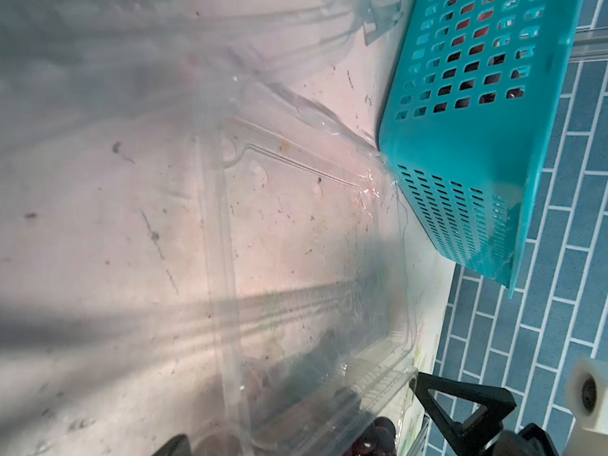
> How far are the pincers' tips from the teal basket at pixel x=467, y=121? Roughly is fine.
6 in
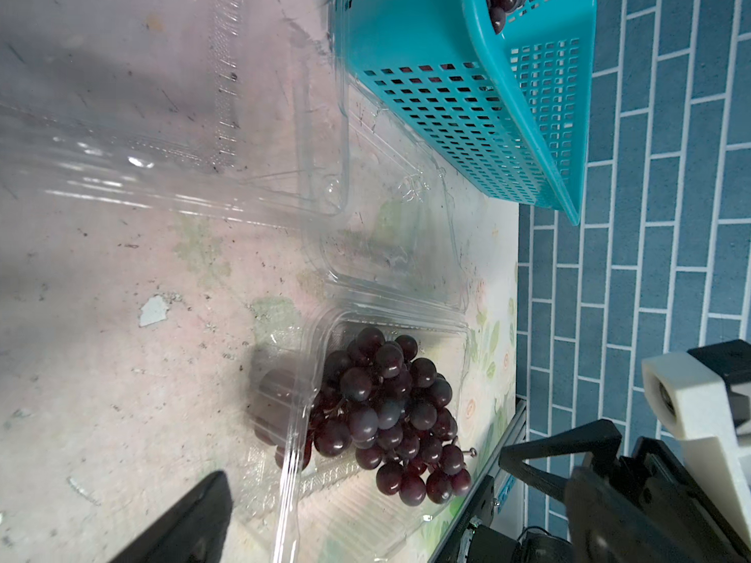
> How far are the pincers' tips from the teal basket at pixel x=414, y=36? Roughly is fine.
7 in
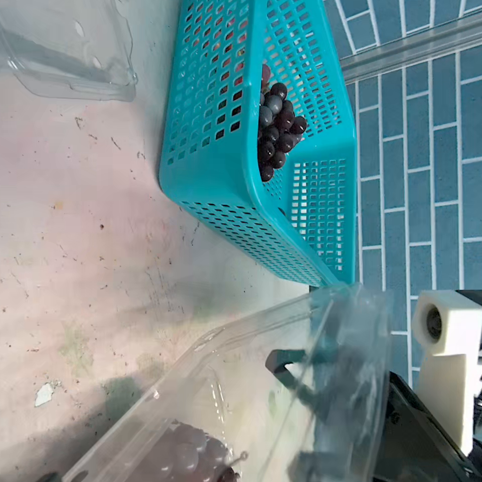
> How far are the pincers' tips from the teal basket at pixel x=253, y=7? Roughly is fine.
10 in
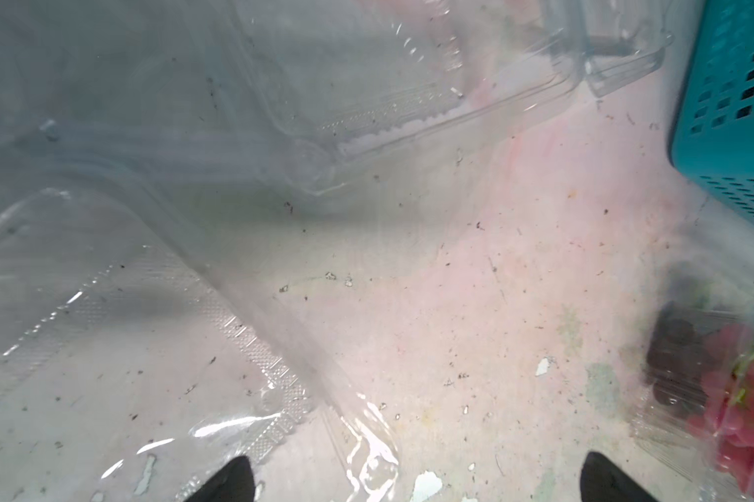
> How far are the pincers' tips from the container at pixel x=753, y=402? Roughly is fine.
10 in
